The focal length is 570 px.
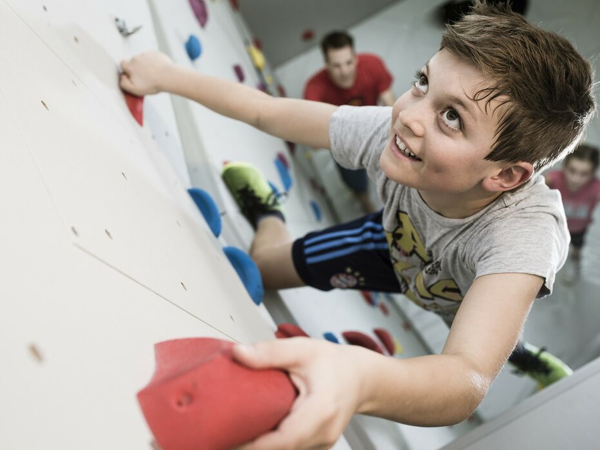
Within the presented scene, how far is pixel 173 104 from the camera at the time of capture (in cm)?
118

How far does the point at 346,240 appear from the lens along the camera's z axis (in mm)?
1112

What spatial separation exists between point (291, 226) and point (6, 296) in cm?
116

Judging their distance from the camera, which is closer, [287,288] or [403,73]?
[287,288]

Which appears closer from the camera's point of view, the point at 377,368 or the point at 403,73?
the point at 377,368

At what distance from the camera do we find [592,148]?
1.98 metres

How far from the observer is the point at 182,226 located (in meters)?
0.75

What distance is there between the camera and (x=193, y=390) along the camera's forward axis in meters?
0.36

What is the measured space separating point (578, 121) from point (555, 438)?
39 cm

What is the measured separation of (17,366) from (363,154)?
0.65 meters

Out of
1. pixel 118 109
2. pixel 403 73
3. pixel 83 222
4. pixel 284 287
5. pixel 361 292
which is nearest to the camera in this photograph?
pixel 83 222

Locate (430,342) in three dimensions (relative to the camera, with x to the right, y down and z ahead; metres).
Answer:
(0.41, 0.37, 1.79)

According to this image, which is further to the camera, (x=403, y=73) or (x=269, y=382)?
(x=403, y=73)

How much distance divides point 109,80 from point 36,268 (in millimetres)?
532

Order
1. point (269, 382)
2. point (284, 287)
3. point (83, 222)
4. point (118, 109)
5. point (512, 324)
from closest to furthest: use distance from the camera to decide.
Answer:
1. point (269, 382)
2. point (83, 222)
3. point (512, 324)
4. point (118, 109)
5. point (284, 287)

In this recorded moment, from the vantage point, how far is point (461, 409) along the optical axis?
53 cm

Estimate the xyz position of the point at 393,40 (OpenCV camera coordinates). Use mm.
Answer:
(394, -773, 2376)

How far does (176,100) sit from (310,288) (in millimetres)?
526

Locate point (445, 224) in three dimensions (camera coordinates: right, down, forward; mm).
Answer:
(209, -1, 813)

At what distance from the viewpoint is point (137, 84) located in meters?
0.89

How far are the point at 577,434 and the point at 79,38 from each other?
32.8 inches

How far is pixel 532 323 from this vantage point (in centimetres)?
187

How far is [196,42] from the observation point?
134 centimetres
